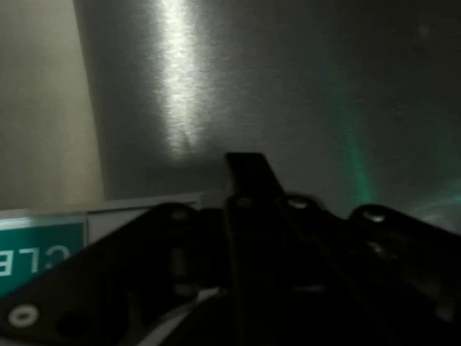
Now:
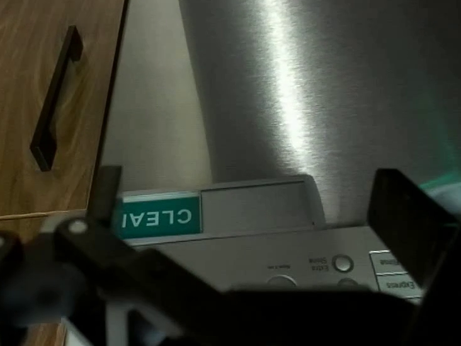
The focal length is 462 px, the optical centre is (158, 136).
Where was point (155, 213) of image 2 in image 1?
[7, 254]
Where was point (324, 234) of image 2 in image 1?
hidden
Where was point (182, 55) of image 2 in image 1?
[65, 11]
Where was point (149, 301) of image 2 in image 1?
on the gripper
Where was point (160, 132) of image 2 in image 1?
[25, 117]
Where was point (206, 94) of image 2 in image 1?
[98, 66]
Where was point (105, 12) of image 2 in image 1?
out of view
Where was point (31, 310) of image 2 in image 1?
on the gripper
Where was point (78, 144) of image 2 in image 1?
out of view
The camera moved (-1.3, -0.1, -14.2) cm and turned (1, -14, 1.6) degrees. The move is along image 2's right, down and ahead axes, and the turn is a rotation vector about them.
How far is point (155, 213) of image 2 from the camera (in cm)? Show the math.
Same point in image 1: (7, 254)
Lens distortion: small
With the camera's turn undone = (7, 254) rotated by (-1, 14, -1.6) degrees = (128, 259)
Disparity in y = 259 - 213 = 46 px
Pixels from centre = 259 - 136 = 123 px
Depth = (focal length · move down - pixels from centre · move ahead) / disparity = (462 · (-0.1) - 123 · (-14.2)) / 46 = (-46.2 - (-1746.6)) / 46 = 1700.4 / 46 = 37.0 cm
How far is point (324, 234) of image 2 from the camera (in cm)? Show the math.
Same point in image 1: hidden, so can't triangulate
Depth by eye ≈ 32.1 cm
